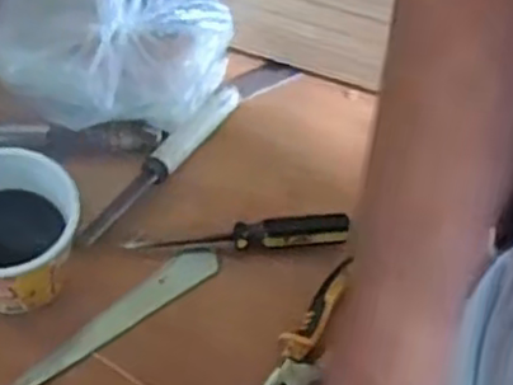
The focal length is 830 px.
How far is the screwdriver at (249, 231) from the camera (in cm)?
61.4
